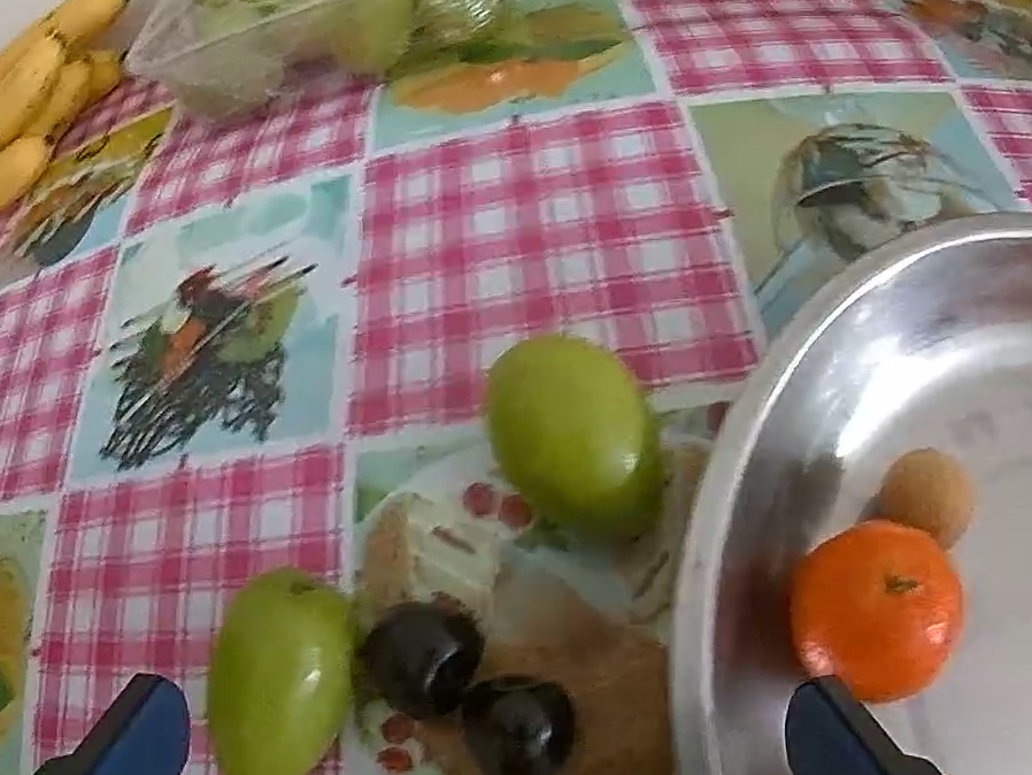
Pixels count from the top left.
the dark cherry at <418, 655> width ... 2.7 cm
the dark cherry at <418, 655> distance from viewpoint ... 15.7 cm
